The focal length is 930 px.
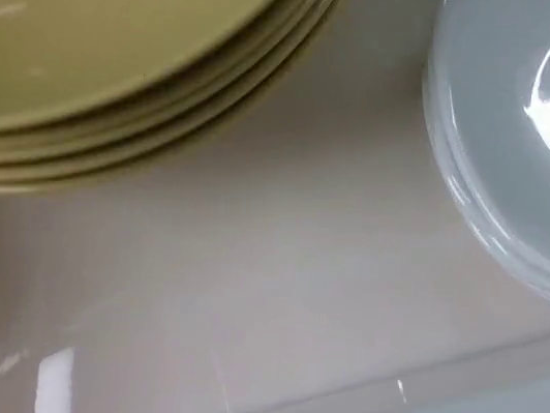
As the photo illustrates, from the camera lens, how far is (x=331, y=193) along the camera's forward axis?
0.356 metres

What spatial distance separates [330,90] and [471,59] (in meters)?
0.080

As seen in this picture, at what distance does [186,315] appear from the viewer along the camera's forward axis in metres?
0.354

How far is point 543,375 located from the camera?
0.192 meters

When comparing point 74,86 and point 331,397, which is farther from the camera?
point 331,397

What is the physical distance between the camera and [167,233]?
363 mm

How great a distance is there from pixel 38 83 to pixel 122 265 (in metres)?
0.117

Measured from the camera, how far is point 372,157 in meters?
0.356

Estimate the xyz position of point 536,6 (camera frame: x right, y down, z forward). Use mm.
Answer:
(84, -64, 299)

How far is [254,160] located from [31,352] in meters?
0.113

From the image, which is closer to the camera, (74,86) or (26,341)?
(74,86)

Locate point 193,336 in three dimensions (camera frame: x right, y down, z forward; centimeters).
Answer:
(-3.1, 4.9, 35.2)

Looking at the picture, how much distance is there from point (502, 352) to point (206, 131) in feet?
0.474

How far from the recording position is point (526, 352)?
1.076 feet

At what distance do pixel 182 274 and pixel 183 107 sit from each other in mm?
127

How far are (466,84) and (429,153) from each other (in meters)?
0.059

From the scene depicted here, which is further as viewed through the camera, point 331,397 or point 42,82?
point 331,397

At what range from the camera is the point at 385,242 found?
0.348m

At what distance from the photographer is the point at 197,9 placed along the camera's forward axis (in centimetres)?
26.3

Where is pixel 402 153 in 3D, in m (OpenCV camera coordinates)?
(0.049, -0.020, 0.355)

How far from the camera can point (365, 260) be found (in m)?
0.348
